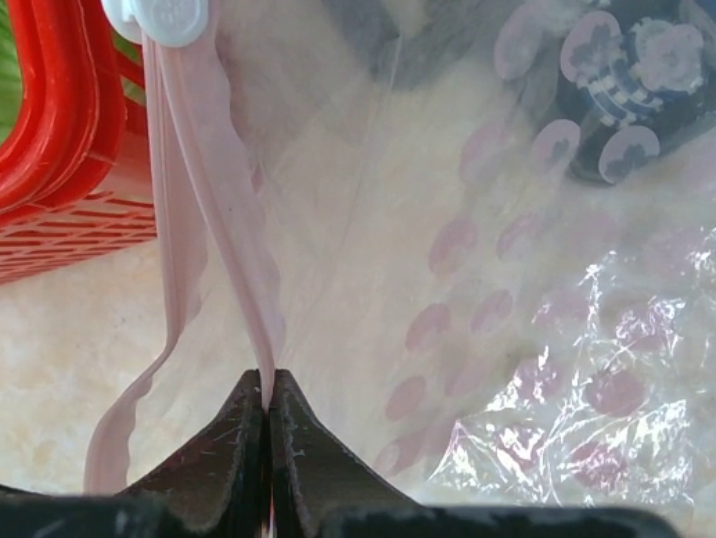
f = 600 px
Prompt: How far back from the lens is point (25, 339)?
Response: about 15.4 inches

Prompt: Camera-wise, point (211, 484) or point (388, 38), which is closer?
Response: point (211, 484)

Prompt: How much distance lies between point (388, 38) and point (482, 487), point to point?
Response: about 10.1 inches

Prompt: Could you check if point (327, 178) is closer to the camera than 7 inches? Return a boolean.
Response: false

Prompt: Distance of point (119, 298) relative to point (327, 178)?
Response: about 6.2 inches

